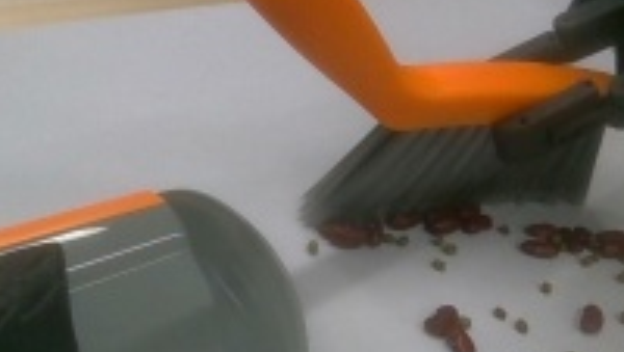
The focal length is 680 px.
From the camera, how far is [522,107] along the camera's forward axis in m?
0.257

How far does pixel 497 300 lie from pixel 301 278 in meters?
0.077

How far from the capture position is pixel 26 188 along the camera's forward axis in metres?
0.268

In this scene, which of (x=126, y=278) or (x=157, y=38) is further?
(x=157, y=38)

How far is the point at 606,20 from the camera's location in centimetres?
26.5

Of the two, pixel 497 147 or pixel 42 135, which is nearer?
pixel 497 147

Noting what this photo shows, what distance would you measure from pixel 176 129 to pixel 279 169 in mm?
55

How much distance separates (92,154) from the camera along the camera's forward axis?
0.296m

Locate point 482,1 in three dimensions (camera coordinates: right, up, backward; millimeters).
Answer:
(139, 142, -567)

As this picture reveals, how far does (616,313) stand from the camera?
0.264 meters

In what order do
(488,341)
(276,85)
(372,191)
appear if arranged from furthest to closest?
(276,85)
(372,191)
(488,341)

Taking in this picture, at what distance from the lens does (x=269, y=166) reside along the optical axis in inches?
12.22

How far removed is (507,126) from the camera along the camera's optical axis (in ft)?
0.831

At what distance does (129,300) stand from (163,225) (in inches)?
1.48

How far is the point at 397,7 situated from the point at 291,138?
22.4cm

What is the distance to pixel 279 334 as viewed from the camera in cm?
22.2

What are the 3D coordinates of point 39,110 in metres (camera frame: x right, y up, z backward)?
(-0.127, 0.030, -0.317)

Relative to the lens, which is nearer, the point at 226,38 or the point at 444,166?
the point at 444,166

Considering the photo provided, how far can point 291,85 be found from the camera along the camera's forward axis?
0.381 metres

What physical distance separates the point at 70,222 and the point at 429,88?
0.139 meters

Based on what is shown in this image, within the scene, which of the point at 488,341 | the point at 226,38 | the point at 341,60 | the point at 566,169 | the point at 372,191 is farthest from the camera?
the point at 226,38

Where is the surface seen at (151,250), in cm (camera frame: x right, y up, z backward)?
(-5.8, -2.7, -24.4)

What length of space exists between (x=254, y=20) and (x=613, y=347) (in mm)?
300
